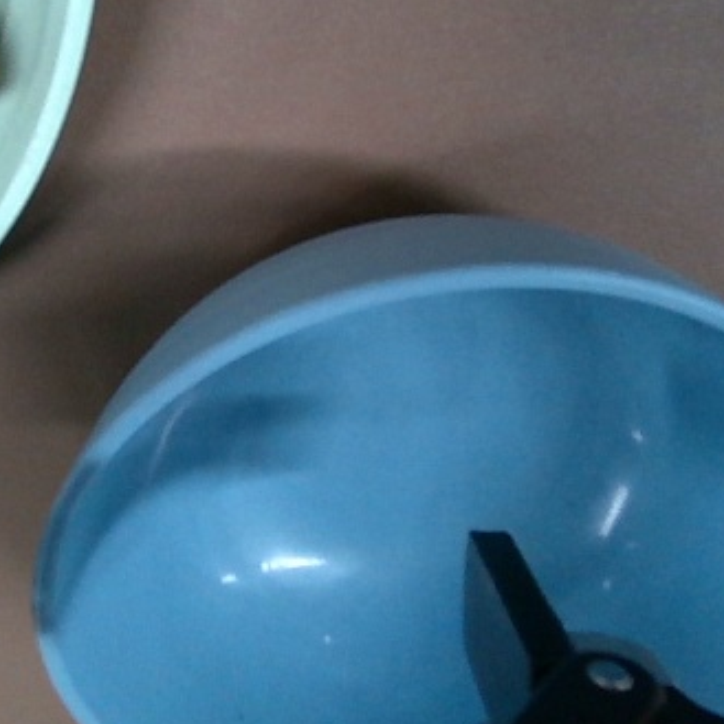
**How much up-down offset separates the blue bowl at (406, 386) from the TCP's approach line in the tool frame? Report lengths in mm. No need to be exact.**
Up 32 millimeters.

**How far from the camera would you say the blue bowl is? Report lengths in mm. No need to be exact.**
182 millimeters.

**Looking at the image, is the blue bowl situated on the gripper's left or right?**
Right.

